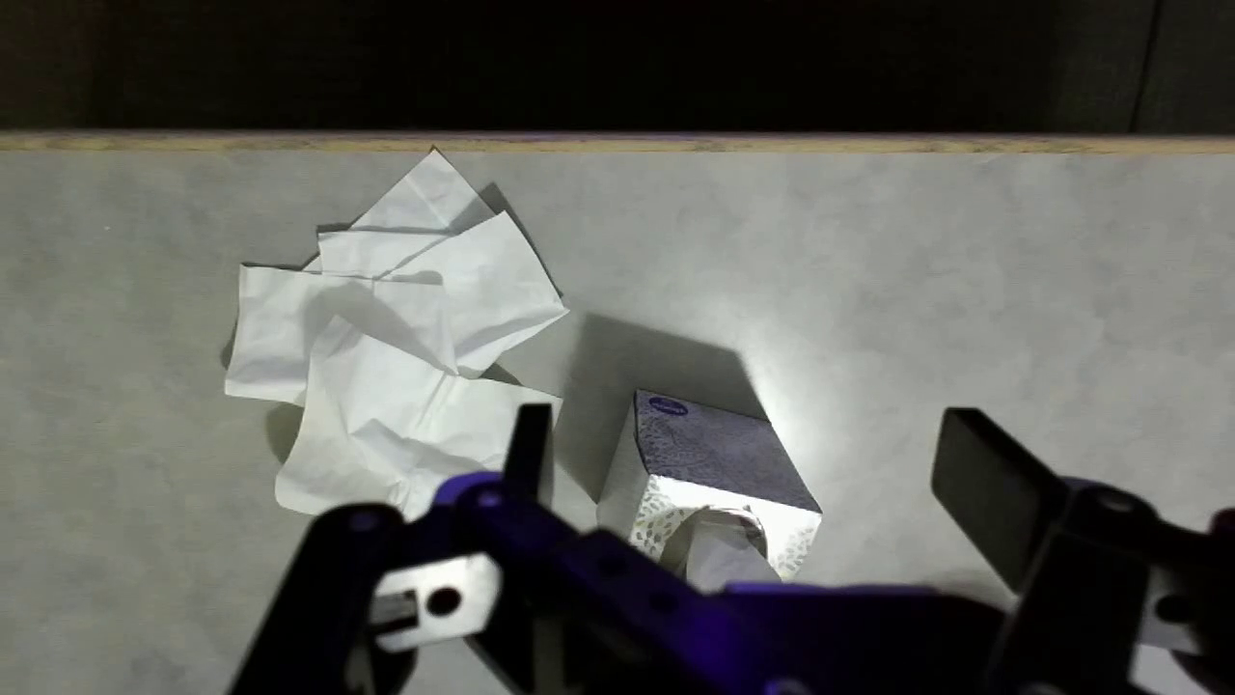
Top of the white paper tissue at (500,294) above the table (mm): 24
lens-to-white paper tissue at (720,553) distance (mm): 420
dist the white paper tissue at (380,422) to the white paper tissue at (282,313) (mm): 115
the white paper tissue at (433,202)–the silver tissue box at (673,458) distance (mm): 241
